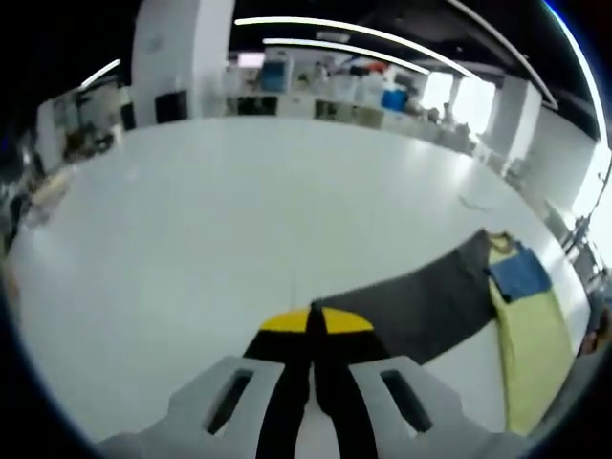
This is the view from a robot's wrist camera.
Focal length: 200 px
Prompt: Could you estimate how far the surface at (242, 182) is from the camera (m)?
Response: Close to 0.371 metres.

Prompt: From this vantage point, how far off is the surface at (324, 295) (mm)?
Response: I'd say 215 millimetres.

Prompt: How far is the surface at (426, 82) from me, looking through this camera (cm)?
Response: It's about 430.6 centimetres away.

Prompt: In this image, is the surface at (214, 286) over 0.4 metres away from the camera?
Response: no

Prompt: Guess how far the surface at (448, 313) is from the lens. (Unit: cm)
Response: 20.2 centimetres, roughly.

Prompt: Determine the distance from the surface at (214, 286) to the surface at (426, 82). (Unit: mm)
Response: Looks like 6880 millimetres.

